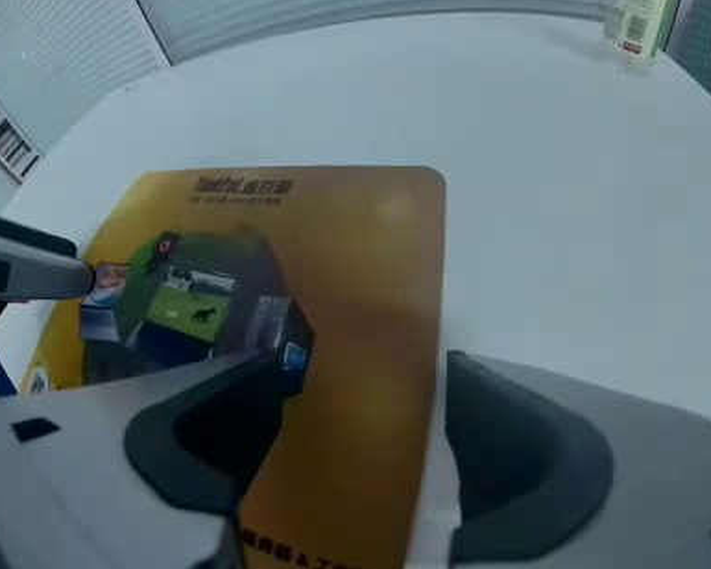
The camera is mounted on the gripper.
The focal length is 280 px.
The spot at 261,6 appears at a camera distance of 31.3 cm.
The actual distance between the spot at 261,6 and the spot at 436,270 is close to 53.3 cm.
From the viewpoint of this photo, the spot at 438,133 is 16.6 cm away.
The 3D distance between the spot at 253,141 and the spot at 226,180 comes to 4.6 cm.
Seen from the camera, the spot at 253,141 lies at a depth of 20.5 cm.
